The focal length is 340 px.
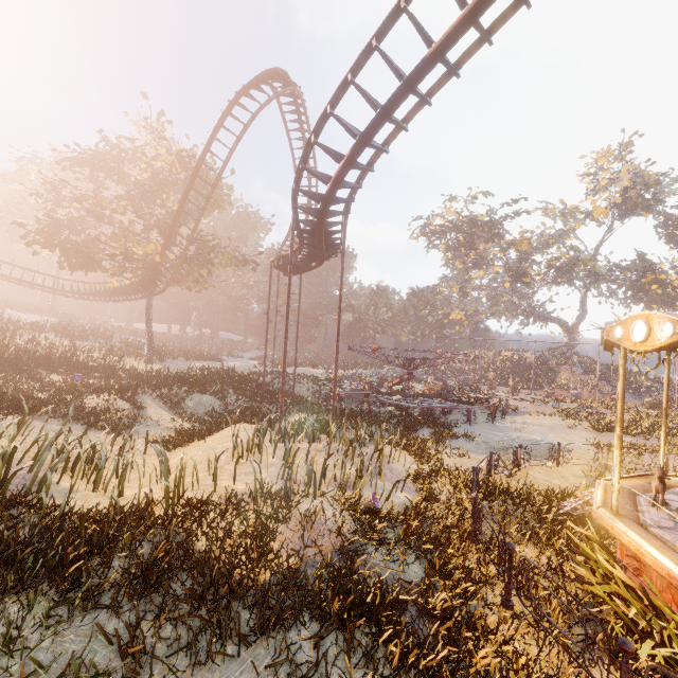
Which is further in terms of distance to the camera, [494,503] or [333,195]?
[333,195]

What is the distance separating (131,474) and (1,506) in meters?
4.30

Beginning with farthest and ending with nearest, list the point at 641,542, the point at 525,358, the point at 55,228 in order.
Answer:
the point at 525,358, the point at 55,228, the point at 641,542

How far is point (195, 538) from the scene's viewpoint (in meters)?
6.25

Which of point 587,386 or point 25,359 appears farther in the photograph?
point 587,386

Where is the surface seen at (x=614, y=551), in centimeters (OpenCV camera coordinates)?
(664, 511, 816)

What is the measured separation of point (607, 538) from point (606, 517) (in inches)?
135

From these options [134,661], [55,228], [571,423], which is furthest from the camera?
[55,228]

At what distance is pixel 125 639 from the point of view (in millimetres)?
4371

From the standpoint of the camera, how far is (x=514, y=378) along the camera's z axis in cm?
4572

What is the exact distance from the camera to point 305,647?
4230 millimetres

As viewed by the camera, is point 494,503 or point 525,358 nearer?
point 494,503

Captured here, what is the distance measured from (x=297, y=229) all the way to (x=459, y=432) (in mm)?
13151

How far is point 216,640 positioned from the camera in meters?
4.11

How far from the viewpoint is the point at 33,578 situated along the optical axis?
14.9 feet

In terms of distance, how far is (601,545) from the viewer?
6699 millimetres

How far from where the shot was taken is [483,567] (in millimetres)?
6938

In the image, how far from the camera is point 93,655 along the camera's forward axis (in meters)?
4.02

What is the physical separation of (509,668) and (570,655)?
0.91 m

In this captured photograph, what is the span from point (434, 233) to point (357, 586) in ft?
162

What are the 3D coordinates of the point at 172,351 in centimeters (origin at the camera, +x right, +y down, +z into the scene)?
(-1933, 141, 3928)

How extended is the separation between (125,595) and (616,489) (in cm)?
872

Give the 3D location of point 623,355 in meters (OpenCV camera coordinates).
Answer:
(5.54, 0.32, 6.61)
